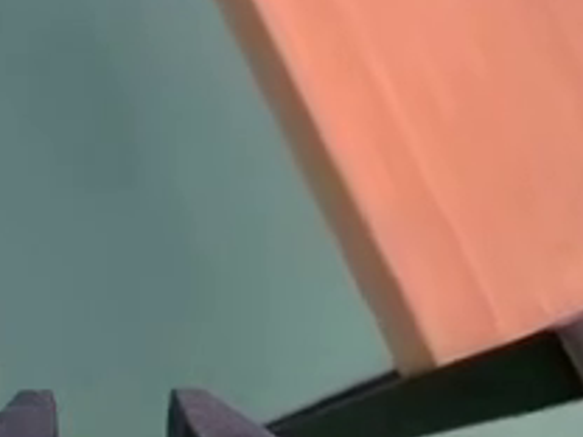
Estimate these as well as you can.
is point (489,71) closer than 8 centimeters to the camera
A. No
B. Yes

A

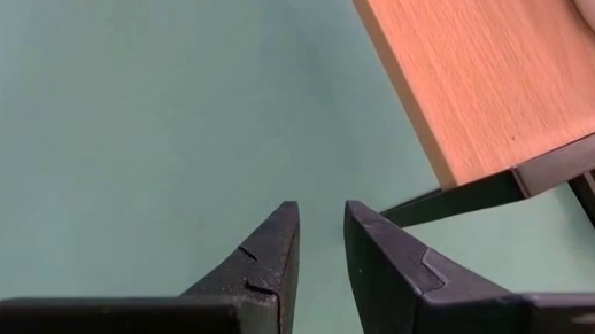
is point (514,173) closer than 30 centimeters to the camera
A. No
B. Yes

B

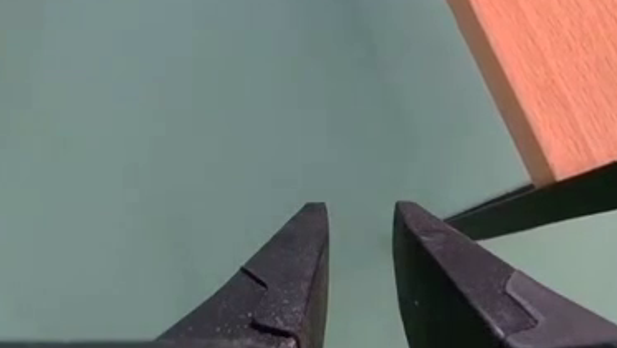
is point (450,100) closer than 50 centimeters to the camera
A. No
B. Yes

B

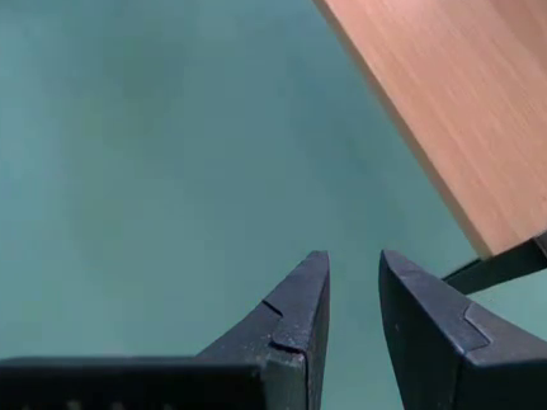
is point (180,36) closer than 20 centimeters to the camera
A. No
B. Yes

A

